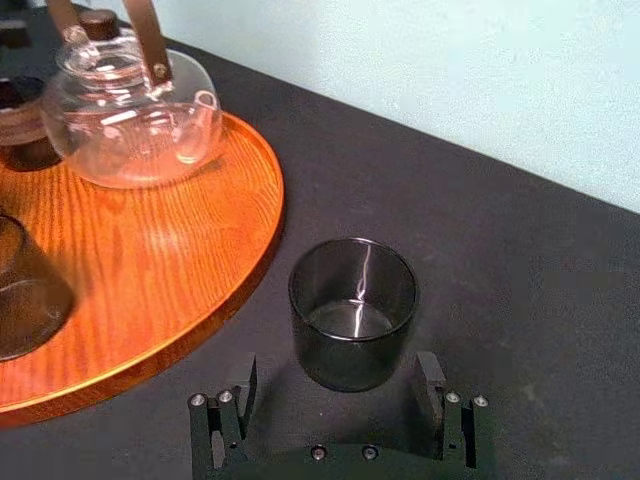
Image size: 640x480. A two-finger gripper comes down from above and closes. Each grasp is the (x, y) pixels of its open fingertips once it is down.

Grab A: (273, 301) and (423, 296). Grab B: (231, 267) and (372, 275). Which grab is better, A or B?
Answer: A

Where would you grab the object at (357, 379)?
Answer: [[272, 306], [430, 322]]

